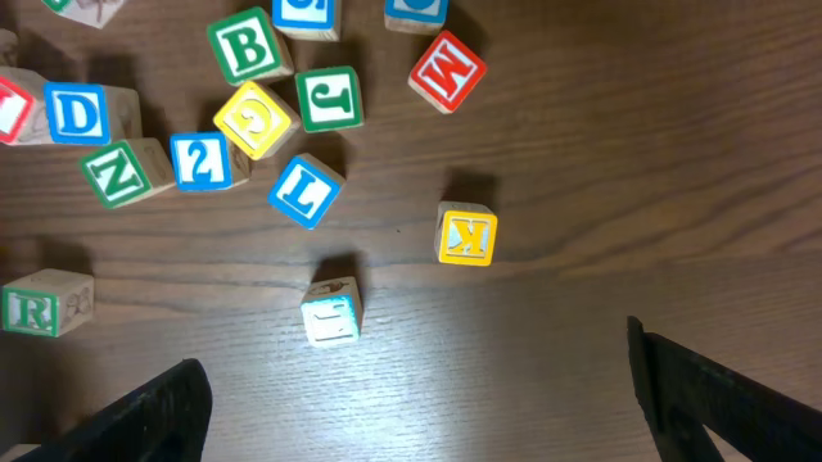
**Question:** Pretend the robot grabs the wooden cube @ x=49, y=297 and brings it to the blue-faced cube @ x=303, y=194. Does the gripper carry it left or right in the frame?
**Answer:** Right

**Question:** Which is it in the photo: is the yellow cube @ x=254, y=119 to the left or to the right of the wooden cube @ x=49, y=297?
**Answer:** Right

**Question:** To be placed on the blue-faced cube @ x=303, y=194, does the wooden cube @ x=49, y=297 have to go down or up in the frame?
**Answer:** Up

**Question:** Is the yellow cube @ x=254, y=119 less than 20 mm wide from edge to edge? True or false?
**Answer:** False

**Question:** From what you can see, is the blue-faced cube @ x=303, y=194 too wide to fit between fingers opened to 10 mm? True or false?
**Answer:** True

